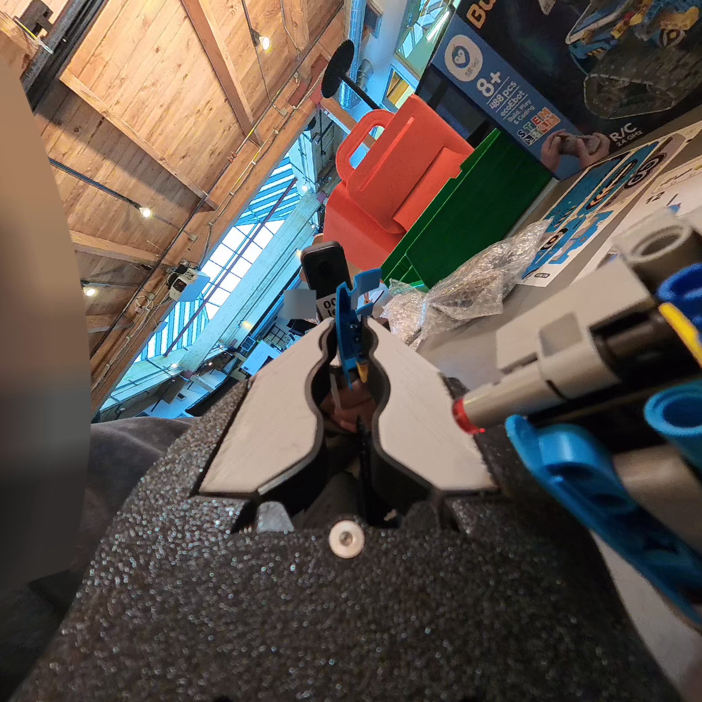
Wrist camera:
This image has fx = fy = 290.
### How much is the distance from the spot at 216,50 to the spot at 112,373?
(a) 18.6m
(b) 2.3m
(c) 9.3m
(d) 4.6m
(d) 4.6m

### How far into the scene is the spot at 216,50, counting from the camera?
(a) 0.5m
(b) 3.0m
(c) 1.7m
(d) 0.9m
(b) 3.0m

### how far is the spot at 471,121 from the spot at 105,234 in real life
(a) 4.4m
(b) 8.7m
(a) 4.4m

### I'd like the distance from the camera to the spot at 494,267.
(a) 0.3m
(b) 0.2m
(a) 0.3m

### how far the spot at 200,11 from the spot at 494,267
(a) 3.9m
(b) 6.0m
(a) 3.9m

